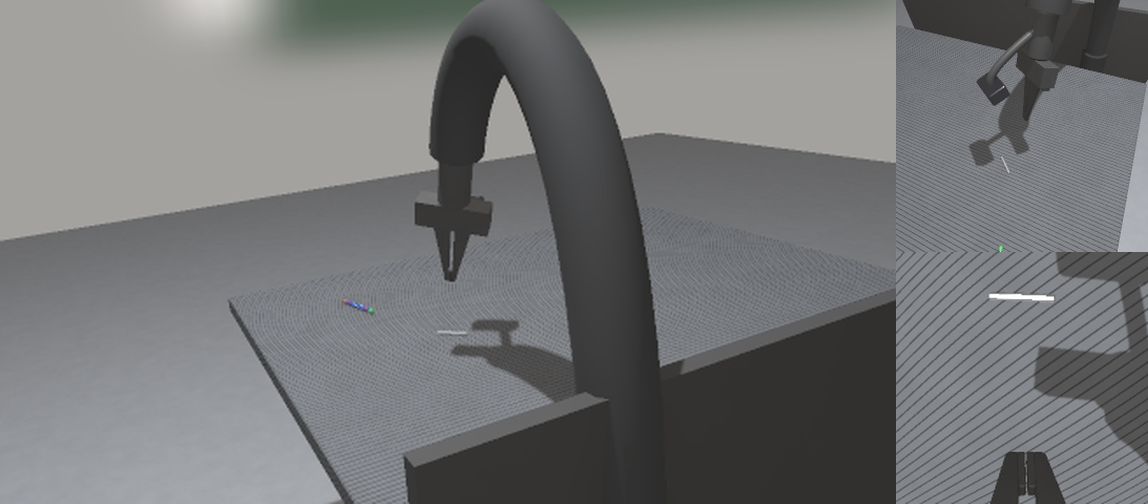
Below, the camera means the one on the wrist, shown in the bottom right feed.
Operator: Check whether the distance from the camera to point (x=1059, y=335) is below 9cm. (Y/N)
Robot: N
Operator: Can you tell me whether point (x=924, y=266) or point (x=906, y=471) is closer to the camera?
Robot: point (x=924, y=266)
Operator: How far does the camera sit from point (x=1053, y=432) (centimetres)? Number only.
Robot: 21.5
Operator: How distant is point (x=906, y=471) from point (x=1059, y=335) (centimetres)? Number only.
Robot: 20.0
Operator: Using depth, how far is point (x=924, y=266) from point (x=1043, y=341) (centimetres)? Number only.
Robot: 11.6
